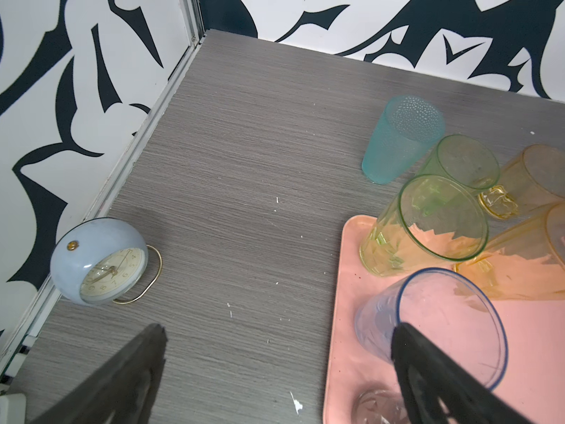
Say how much deeper the spot at column 358, row 170 sits than the spot at column 285, row 264. In metres, please. 0.077 m
Distance of the spot at column 169, row 224 from the lens in metres? 0.354 m
Judge whether the spot at column 448, row 59 lies more than 1 m away from the camera. nope
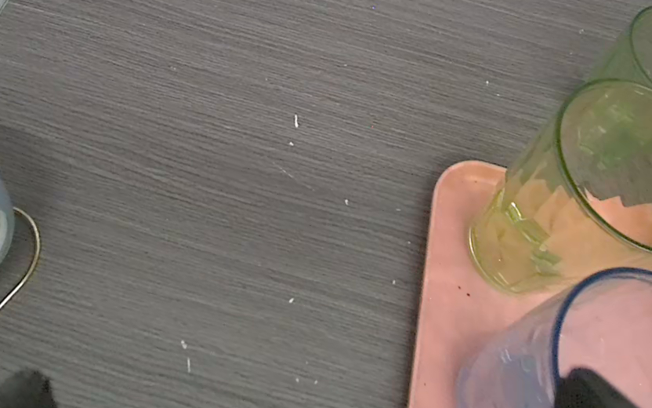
Say how much deeper the spot at column 503, row 87 sits than the spot at column 252, row 206. In metres, please. 0.068 m
Distance of the spot at column 559, row 323 from the lens in metres? 0.219 m
Judge whether the spot at column 324, row 198 lies more than 0.8 m away from the camera. nope
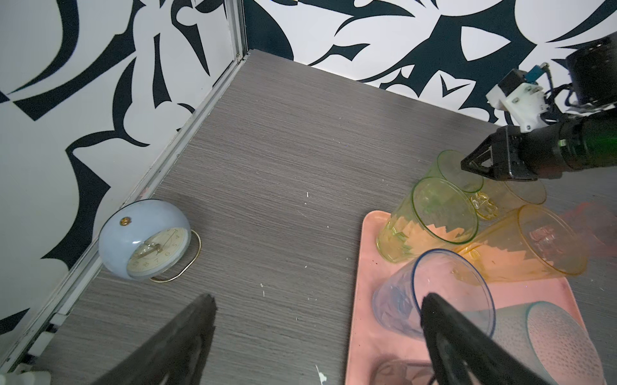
Say how much deeper the spot at column 360, row 95 sits than the spot at column 286, row 285. In metres, please. 0.267 m
Distance of the spot at column 91, row 77 from the lens in metres? 0.290 m
Judge whether the spot at column 209, row 184 lies more than 0.78 m away from the camera. nope
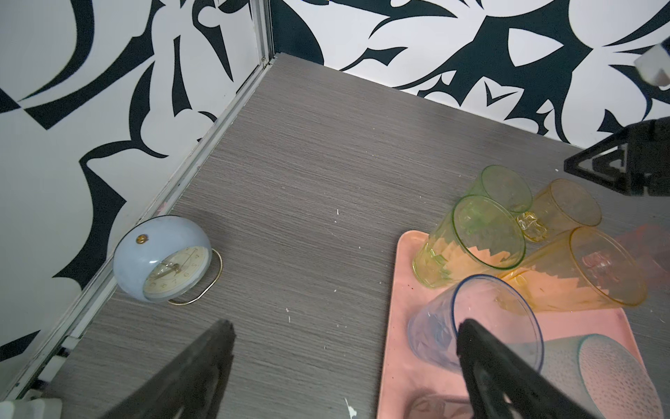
Say how much deeper the spot at column 409, row 106 sits than the spot at column 234, row 129. In metres, please. 0.125 m
Distance of the spot at column 395, row 100 from the lens in metres? 0.590 m
Judge whether the spot at column 478, row 382 lies more than 0.036 m away from the camera. yep
